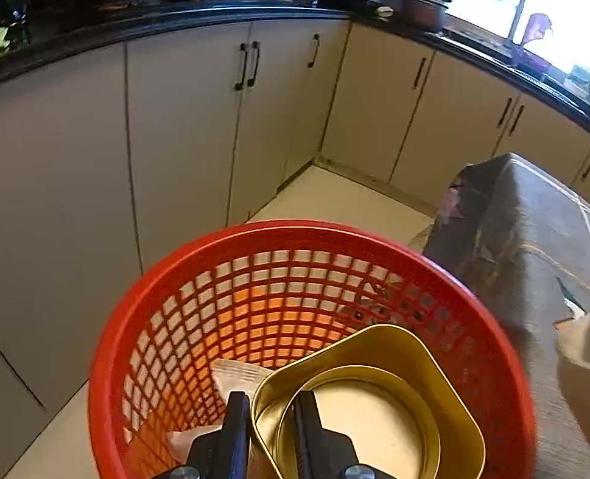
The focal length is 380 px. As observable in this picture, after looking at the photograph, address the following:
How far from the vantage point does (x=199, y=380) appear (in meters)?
0.20

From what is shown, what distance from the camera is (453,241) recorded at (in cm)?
59.5

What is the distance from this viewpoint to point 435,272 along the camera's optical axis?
0.21 metres

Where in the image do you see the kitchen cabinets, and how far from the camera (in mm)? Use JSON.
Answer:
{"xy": [182, 143], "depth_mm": 795}

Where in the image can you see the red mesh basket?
[305,232]

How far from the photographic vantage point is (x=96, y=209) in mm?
622

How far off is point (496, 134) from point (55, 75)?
147.3cm

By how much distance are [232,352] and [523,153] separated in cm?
151.8

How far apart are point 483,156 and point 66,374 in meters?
1.62

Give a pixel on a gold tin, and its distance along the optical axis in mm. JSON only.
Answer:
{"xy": [372, 429], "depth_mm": 113}

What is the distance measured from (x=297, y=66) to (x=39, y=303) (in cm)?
100.7

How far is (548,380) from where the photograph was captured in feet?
0.56

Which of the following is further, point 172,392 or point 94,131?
point 94,131

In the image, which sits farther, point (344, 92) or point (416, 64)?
point (344, 92)

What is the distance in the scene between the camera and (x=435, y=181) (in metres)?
1.56

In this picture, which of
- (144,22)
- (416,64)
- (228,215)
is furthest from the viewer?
(416,64)

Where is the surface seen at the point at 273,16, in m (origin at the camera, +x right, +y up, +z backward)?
(-0.045, 0.597, -0.866)

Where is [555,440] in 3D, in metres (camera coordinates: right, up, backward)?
(0.142, -0.097, -0.141)

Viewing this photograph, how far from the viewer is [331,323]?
0.794ft

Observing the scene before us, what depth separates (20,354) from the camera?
1.736ft
